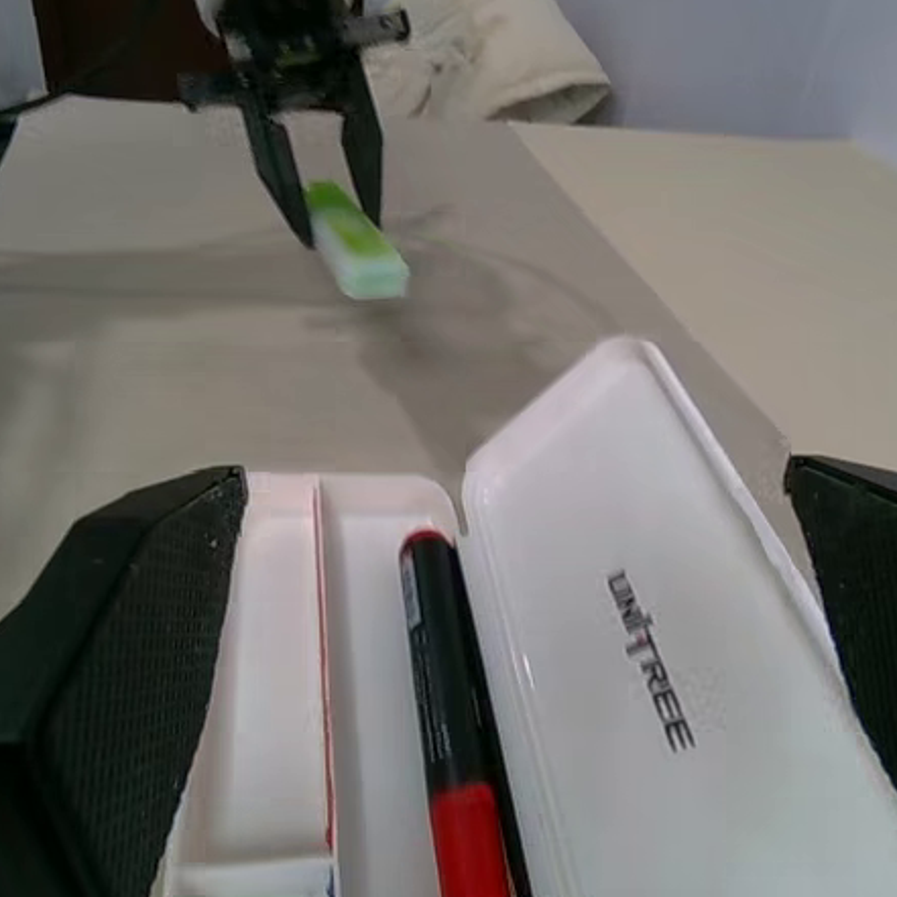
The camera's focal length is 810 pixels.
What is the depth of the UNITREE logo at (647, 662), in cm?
21.4
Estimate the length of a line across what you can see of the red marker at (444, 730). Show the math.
Real size ≈ 1.6 cm
Edges: (421, 734), (478, 726)
Size in the image = √((478 - 421)² + (734 - 726)²) = 58 px
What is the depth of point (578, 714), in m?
0.211
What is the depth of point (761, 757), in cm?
16.7
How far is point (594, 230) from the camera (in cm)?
52.7
